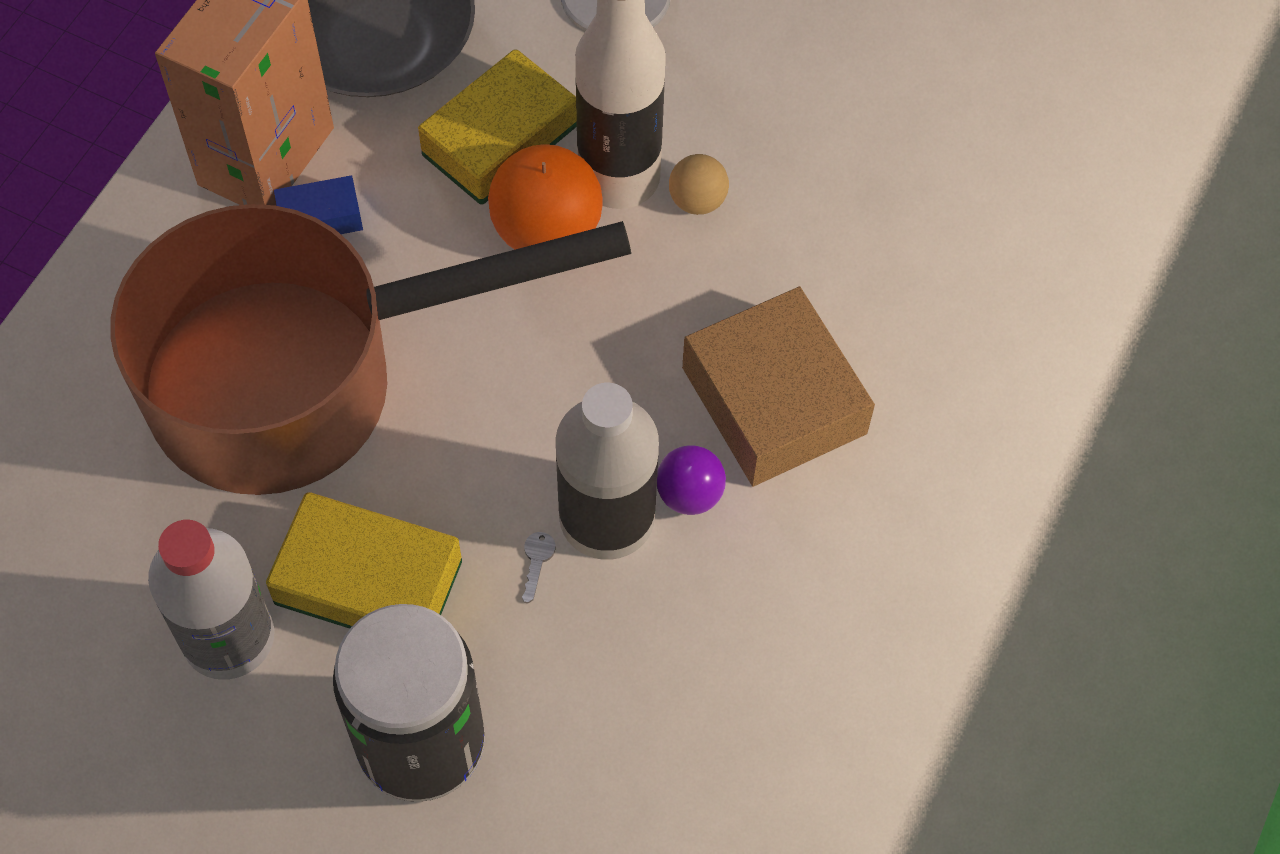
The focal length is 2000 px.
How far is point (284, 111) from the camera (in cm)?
137.5
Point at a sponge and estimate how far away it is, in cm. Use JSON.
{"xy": [359, 563], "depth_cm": 127.0}
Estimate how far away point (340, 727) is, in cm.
125.7
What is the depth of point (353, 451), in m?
1.338
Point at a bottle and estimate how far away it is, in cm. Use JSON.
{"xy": [210, 600], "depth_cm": 117.3}
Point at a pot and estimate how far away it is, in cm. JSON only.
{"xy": [283, 338], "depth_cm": 137.9}
